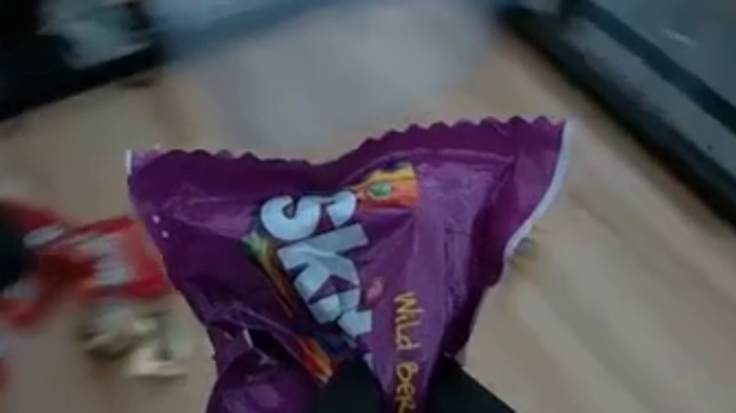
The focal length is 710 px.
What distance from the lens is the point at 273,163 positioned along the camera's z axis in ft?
0.378

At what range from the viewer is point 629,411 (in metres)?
0.391

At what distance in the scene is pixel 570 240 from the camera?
47.0 cm

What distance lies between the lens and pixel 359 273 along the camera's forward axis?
102 mm

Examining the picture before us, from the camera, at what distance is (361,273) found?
102mm

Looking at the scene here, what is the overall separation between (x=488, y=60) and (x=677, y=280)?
0.767 ft

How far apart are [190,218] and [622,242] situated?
1.333 feet

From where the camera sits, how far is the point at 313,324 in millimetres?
102

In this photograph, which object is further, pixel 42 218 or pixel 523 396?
pixel 42 218

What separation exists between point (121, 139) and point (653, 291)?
384mm

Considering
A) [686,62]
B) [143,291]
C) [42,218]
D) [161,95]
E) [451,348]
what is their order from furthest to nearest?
1. [686,62]
2. [161,95]
3. [42,218]
4. [143,291]
5. [451,348]

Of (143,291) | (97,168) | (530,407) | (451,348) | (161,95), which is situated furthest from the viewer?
(161,95)

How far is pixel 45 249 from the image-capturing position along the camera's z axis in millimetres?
436

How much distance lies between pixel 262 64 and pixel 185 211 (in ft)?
1.630

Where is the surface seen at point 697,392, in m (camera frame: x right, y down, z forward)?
(0.180, 0.102, 0.399)

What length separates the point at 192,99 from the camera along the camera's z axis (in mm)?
564

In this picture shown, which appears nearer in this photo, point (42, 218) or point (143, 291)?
point (143, 291)

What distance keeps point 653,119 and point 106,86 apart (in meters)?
0.417

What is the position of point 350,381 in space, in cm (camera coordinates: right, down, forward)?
(-0.3, 2.4, 9.6)

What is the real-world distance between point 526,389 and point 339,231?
1.059 feet

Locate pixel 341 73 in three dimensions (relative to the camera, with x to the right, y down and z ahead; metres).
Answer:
(-0.023, -0.105, 0.582)

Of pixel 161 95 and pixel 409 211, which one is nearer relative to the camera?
pixel 409 211

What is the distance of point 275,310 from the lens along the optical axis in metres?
0.106
